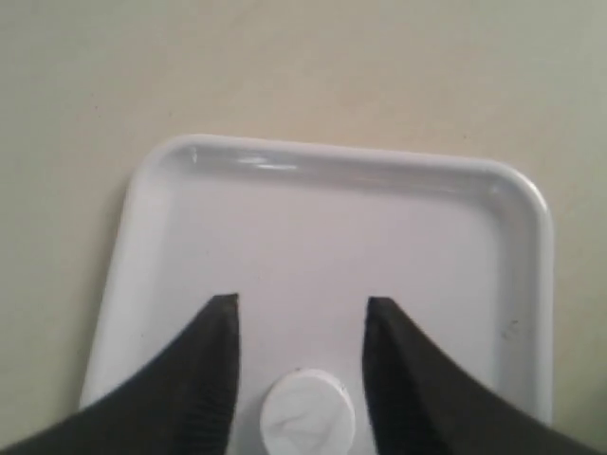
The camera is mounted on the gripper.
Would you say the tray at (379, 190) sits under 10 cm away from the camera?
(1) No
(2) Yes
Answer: (1) No
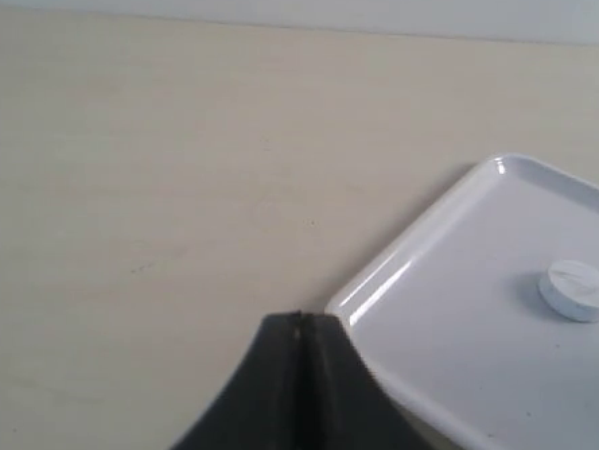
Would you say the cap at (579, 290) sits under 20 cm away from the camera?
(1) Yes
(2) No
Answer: (2) No
